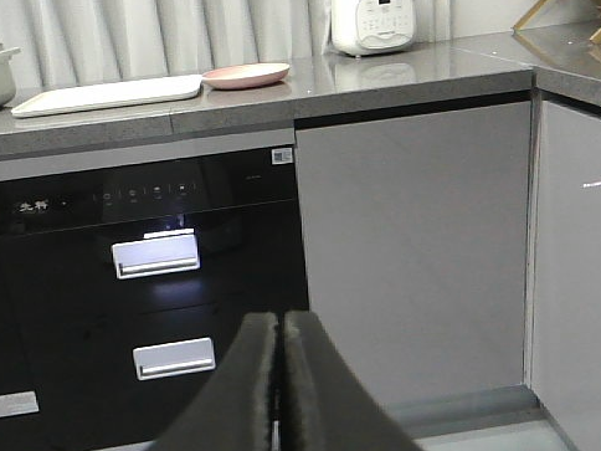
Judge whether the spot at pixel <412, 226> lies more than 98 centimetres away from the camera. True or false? true
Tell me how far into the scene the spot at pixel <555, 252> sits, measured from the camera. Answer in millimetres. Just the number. 1204
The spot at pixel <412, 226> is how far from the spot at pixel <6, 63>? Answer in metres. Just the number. 0.958
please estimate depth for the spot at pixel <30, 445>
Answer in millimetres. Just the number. 1344
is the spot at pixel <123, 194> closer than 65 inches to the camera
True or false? true
